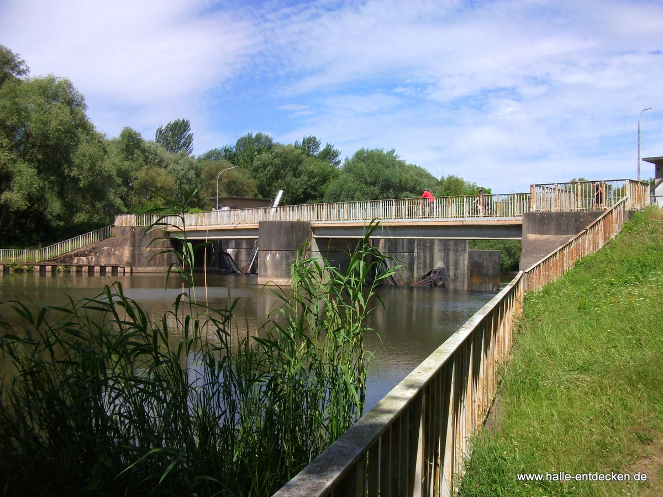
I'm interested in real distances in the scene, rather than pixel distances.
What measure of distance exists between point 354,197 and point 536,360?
4500 cm

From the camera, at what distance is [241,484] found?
3701mm

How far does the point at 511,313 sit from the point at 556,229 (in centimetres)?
1233

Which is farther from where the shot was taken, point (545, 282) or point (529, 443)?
point (545, 282)

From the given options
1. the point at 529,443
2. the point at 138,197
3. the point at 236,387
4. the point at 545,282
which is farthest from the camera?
the point at 138,197

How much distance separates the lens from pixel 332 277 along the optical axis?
5125 millimetres

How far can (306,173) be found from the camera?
64750 millimetres

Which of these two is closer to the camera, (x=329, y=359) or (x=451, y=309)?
(x=329, y=359)

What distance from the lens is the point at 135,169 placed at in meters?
54.2

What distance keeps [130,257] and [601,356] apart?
39210 millimetres

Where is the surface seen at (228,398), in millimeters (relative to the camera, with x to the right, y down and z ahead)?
(-819, 1192, 4539)

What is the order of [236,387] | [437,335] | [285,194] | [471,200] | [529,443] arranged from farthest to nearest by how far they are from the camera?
[285,194], [471,200], [437,335], [236,387], [529,443]

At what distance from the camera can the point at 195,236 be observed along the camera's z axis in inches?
1596

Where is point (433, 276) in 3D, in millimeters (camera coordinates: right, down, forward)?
(6230, 1705, 34906)

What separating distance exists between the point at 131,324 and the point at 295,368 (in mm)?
1334

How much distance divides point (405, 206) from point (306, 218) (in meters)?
6.97

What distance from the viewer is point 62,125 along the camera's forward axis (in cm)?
3672

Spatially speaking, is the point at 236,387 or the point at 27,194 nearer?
the point at 236,387

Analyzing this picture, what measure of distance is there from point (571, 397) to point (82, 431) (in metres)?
3.80

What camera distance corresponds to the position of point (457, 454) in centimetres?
345

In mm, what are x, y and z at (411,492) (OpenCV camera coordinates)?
(346, 1053, 2461)

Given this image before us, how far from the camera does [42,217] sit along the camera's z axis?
135 feet

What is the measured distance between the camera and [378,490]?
81.8 inches
